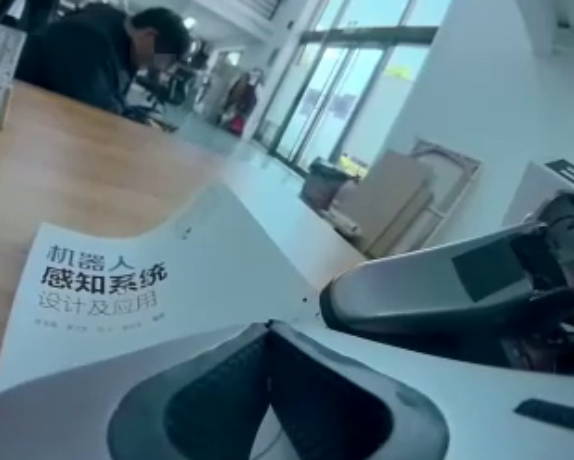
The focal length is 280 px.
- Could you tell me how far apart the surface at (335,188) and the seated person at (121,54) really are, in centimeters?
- It comes to 272.4 cm.
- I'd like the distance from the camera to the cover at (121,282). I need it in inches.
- The depth is 7.8 in.
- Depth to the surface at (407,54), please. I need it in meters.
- Its depth is about 3.205 m.
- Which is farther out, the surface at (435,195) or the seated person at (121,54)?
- That would be the surface at (435,195).
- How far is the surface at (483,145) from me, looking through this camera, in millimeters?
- Looks like 2234 mm.
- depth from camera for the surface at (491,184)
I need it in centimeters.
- 217.8 cm.
